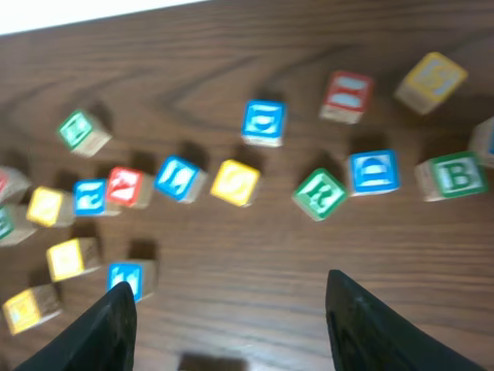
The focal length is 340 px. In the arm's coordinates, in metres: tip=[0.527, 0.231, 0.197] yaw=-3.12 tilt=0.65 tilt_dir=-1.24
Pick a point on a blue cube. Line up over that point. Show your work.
Blue cube: pixel (372, 165)
Where the gripper would land: (274, 266)
Gap right in the image ≈ 0.078 m
Gap up in the image ≈ 0.077 m
Image right, in the arm's axes = (cos(yaw), sin(yaw)) = (cos(-3.12), sin(-3.12)) = (-1.000, -0.022)
Image up, in the arm's axes = (-sin(yaw), cos(yaw)) = (0.022, -1.000)
Move = gap right × image right + gap up × image up = 0.078 × (-1.000, -0.022) + 0.077 × (0.022, -1.000) = (-0.076, -0.079) m
Target = tip + move = (0.527, 0.231) + (-0.076, -0.079) = (0.451, 0.152) m
Distance to move = √((-0.076)² + (-0.079)²) = 0.110 m
Lined up before the move (within 0.02 m)? 0.110 ≥ 0.02, so no
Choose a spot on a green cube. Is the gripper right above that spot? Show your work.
Green cube: pixel (319, 196)
Where the gripper would land: (274, 266)
Gap right in the image ≈ 0.038 m
Gap up in the image ≈ 0.055 m
Image right, in the arm's axes = (cos(yaw), sin(yaw)) = (cos(-3.12), sin(-3.12)) = (-1.000, -0.022)
Image up, in the arm's axes = (-sin(yaw), cos(yaw)) = (0.022, -1.000)
Move = gap right × image right + gap up × image up = 0.038 × (-1.000, -0.022) + 0.055 × (0.022, -1.000) = (-0.037, -0.056) m
Target = tip + move = (0.527, 0.231) + (-0.037, -0.056) = (0.490, 0.175) m
Distance to move = √((-0.037)² + (-0.056)²) = 0.067 m
Lined up (within 0.02 m)? 0.067 ≥ 0.02, so no
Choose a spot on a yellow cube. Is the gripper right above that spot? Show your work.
Yellow cube: pixel (237, 179)
Where the gripper would land: (274, 266)
Gap right in the image ≈ -0.026 m
Gap up in the image ≈ 0.070 m
Image right, in the arm's axes = (cos(yaw), sin(yaw)) = (cos(-3.12), sin(-3.12)) = (-1.000, -0.022)
Image up, in the arm's axes = (-sin(yaw), cos(yaw)) = (0.022, -1.000)
Move = gap right × image right + gap up × image up = -0.026 × (-1.000, -0.022) + 0.070 × (0.022, -1.000) = (0.028, -0.069) m
Target = tip + move = (0.527, 0.231) + (0.028, -0.069) = (0.555, 0.162) m
Distance to move = √(0.028² + (-0.069)²) = 0.074 m
Lined up (within 0.02 m)? 0.074 ≥ 0.02, so no
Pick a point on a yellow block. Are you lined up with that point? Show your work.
Yellow block: pixel (437, 75)
Where the gripper would land: (274, 266)
Gap right in the image ≈ 0.128 m
Gap up in the image ≈ 0.142 m
Image right, in the arm's axes = (cos(yaw), sin(yaw)) = (cos(-3.12), sin(-3.12)) = (-1.000, -0.022)
Image up, in the arm's axes = (-sin(yaw), cos(yaw)) = (0.022, -1.000)
Move = gap right × image right + gap up × image up = 0.128 × (-1.000, -0.022) + 0.142 × (0.022, -1.000) = (-0.125, -0.145) m
Target = tip + move = (0.527, 0.231) + (-0.125, -0.145) = (0.402, 0.086) m
Distance to move = √((-0.125)² + (-0.145)²) = 0.191 m
Lined up (within 0.02 m)? 0.191 ≥ 0.02, so no
